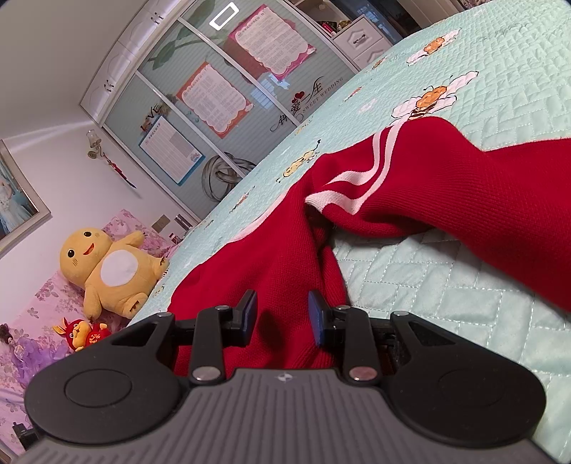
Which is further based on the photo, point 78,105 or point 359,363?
point 78,105

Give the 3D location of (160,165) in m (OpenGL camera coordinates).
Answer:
(-1.251, 0.671, -2.363)

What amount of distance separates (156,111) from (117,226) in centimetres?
121.7

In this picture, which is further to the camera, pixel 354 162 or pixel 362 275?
pixel 354 162

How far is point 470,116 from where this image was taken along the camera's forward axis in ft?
0.567

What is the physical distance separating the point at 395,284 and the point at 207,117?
2.398m

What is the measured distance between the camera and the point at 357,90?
2.452 ft

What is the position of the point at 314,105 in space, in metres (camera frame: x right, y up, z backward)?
(0.225, 1.065, -2.026)

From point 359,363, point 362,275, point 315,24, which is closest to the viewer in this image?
point 359,363

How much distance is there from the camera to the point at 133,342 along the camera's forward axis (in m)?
0.069

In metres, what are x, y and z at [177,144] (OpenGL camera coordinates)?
(-1.033, 0.840, -2.258)

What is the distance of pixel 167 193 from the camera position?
2490 millimetres

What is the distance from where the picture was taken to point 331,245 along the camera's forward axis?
0.657 feet

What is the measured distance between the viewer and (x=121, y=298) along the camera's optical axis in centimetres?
108.2

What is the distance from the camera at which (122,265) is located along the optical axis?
116.0 cm

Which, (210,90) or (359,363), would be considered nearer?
(359,363)

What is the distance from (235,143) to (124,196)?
110.7 centimetres

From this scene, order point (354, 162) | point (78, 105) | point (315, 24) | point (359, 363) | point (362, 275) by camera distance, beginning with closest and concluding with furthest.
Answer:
point (359, 363) < point (362, 275) < point (354, 162) < point (315, 24) < point (78, 105)

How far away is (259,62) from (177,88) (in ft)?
2.567

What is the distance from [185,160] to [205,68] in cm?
88.9

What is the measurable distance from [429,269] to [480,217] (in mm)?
42

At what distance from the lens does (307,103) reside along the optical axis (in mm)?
2027

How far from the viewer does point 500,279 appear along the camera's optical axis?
0.081 metres
